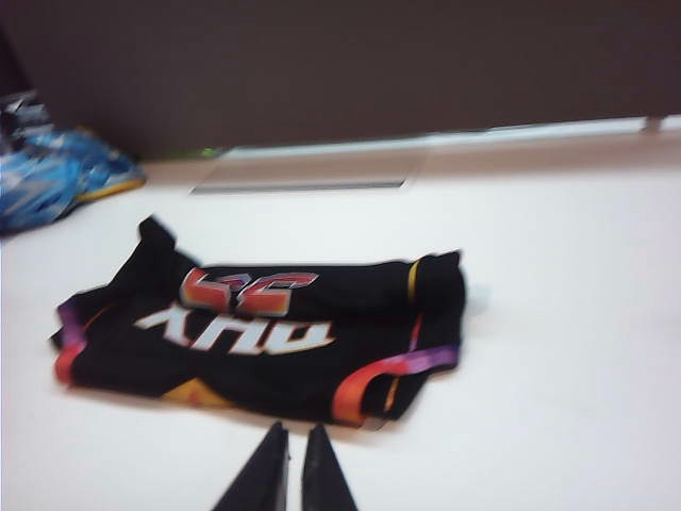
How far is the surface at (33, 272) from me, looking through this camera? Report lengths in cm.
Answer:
68.9 centimetres
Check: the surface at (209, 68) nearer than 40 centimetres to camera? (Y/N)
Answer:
N
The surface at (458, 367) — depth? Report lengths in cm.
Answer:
38.8 centimetres
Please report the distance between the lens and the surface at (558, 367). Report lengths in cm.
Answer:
36.9 centimetres
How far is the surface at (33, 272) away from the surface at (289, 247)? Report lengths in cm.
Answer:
38.5 centimetres
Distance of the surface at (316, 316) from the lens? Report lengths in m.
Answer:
0.456 metres
